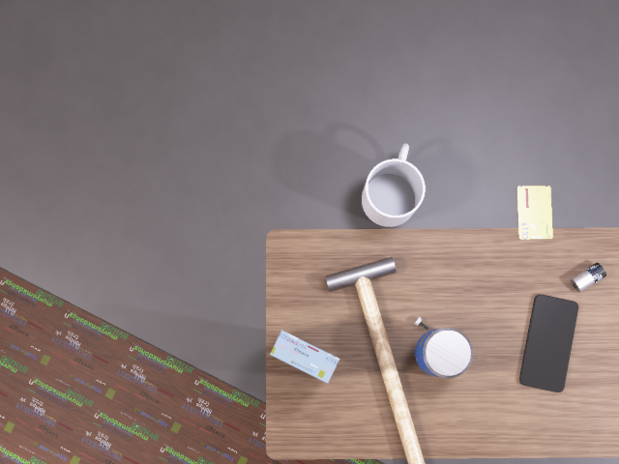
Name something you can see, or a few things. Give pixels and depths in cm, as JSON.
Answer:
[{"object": "mug", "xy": [393, 191], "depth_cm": 155.0}, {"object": "hammer", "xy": [381, 345], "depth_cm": 149.8}]

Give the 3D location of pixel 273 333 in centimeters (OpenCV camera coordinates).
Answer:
(-5.7, 16.1, 152.4)

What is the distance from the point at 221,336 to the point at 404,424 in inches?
12.45

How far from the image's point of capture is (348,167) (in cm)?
155.9

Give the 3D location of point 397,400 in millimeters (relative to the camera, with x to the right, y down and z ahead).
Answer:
(137, 260, 1487)

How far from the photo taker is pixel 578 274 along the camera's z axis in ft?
4.997

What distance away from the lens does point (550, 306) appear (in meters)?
1.524

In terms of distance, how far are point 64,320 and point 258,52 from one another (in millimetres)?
972

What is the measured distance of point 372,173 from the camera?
1467 millimetres

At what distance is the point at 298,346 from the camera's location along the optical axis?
4.429ft

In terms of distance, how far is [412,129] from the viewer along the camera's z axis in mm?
1567

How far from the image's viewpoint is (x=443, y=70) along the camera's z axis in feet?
5.183

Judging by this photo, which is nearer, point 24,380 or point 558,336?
point 558,336

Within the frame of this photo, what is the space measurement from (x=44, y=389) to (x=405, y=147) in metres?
1.184

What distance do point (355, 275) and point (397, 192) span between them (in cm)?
15.4

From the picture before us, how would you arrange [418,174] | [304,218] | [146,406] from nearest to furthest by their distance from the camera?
[418,174]
[304,218]
[146,406]

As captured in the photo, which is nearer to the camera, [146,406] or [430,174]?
[430,174]

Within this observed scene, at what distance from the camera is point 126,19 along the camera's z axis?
158.7cm
